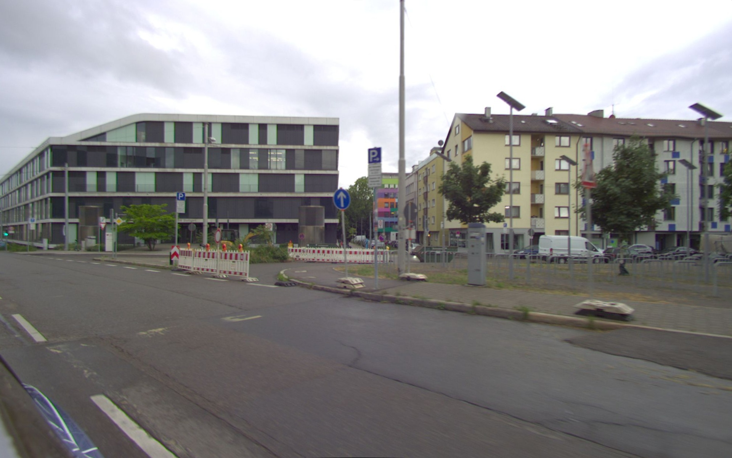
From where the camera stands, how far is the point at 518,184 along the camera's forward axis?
44.7 metres

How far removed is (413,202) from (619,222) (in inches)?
2391

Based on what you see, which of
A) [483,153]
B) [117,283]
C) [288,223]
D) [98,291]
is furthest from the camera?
[288,223]

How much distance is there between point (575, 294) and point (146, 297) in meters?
13.0

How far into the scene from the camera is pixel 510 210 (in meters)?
13.7

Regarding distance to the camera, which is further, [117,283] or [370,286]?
[117,283]

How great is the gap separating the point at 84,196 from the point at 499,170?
57162mm

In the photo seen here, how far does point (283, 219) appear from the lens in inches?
2149

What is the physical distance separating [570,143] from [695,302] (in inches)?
1624

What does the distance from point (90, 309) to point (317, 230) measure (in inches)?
1477

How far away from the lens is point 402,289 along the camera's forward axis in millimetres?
11665

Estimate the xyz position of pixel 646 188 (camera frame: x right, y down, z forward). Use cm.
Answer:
(1302, -173, 1730)

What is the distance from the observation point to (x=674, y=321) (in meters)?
6.70

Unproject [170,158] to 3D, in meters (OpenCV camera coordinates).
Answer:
(-28.15, -10.01, 56.52)

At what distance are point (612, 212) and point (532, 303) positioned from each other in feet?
42.7

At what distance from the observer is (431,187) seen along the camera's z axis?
210ft

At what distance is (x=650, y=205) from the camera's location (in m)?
17.4

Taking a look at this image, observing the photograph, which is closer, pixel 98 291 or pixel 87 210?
pixel 98 291

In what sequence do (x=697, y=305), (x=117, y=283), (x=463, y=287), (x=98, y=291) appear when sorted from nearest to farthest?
(x=697, y=305) → (x=463, y=287) → (x=98, y=291) → (x=117, y=283)

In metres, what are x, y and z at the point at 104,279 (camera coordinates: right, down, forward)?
(-13.19, 2.62, 19.58)

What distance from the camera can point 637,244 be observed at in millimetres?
45609

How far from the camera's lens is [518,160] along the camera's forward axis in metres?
44.8

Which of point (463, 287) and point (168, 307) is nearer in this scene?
point (168, 307)
